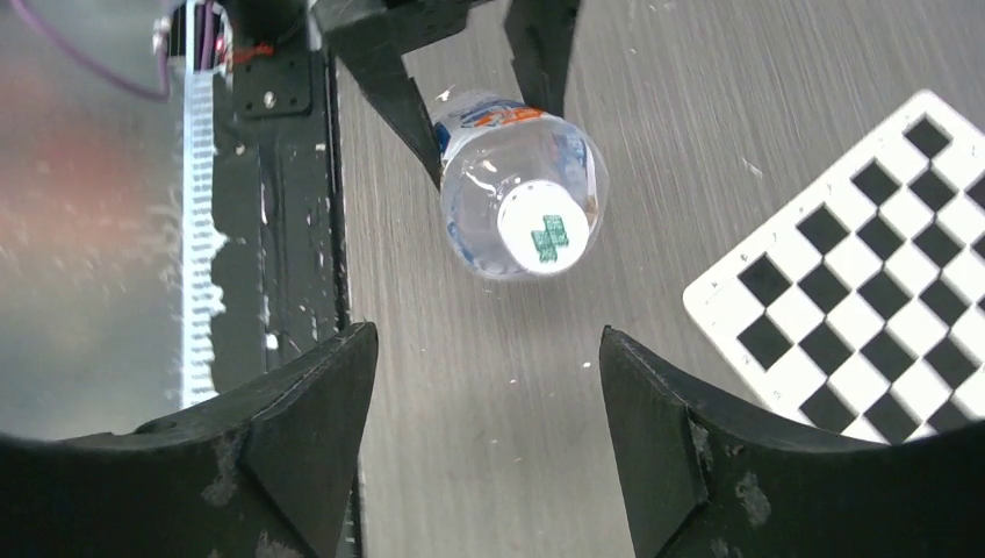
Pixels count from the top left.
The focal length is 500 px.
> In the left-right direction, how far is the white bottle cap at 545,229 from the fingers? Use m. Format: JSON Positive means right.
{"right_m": 0.020}
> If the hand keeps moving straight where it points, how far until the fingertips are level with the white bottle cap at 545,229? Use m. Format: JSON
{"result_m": 0.044}
